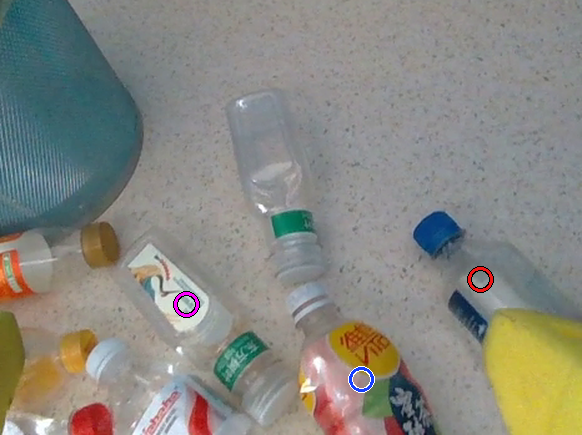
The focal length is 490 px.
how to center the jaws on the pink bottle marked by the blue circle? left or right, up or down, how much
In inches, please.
right by 2.6in, down by 6.8in
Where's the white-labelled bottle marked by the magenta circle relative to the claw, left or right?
left
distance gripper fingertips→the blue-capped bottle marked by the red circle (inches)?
approximately 10.4in
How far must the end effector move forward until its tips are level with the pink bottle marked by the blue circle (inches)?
approximately 5.1in
